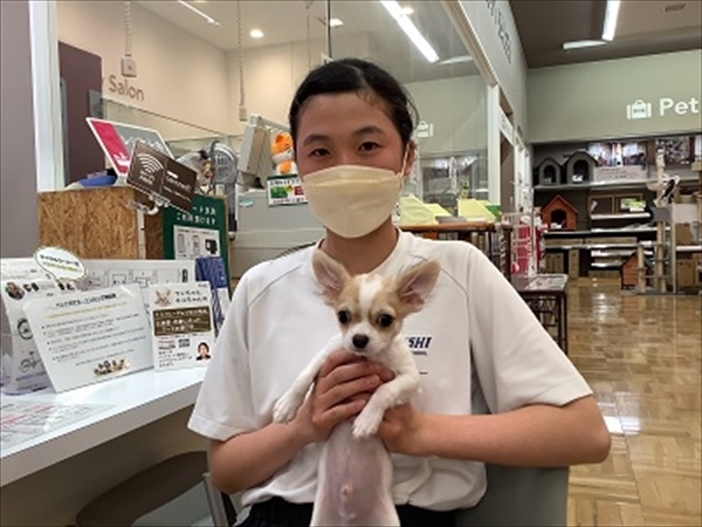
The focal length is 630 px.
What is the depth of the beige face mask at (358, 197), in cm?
80.0
